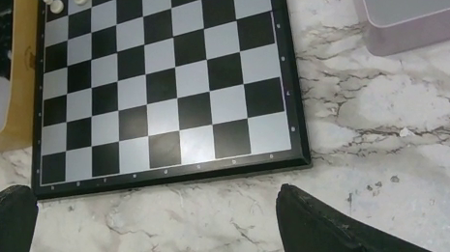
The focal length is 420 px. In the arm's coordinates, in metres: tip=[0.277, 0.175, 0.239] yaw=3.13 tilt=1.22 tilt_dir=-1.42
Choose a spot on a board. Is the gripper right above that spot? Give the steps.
Board: pixel (170, 104)
Spot straight below the gripper: (274, 239)
Gap right in the picture ≈ -0.081 m
Gap up in the picture ≈ 0.125 m
Picture right, in the arm's axes = (cos(yaw), sin(yaw)) = (cos(3.13), sin(3.13)) = (-1.000, 0.012)
Picture up, in the arm's axes = (-sin(yaw), cos(yaw)) = (-0.012, -1.000)
Move = gap right × picture right + gap up × picture up = -0.081 × (-1.000, 0.012) + 0.125 × (-0.012, -1.000) = (0.080, -0.126) m
New position = tip + move = (0.277, 0.175) + (0.080, -0.126) = (0.357, 0.049) m
Distance to move = √(0.080² + (-0.126)²) = 0.149 m
Lined up (within 0.02 m)? 0.149 ≥ 0.02, so no
